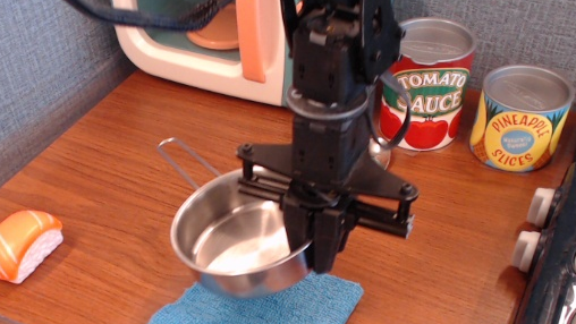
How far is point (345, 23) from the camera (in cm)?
31.6
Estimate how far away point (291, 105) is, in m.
0.331
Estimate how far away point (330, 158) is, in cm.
34.8
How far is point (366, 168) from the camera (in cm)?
36.8
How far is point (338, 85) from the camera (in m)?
0.317
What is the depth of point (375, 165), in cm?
36.9
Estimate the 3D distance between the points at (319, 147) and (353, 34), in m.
0.060
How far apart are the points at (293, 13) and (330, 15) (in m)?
0.018
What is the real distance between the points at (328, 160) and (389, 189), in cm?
3.5
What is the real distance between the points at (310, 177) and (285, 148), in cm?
2.9
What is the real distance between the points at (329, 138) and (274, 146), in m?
0.050
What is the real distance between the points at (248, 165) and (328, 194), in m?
0.048
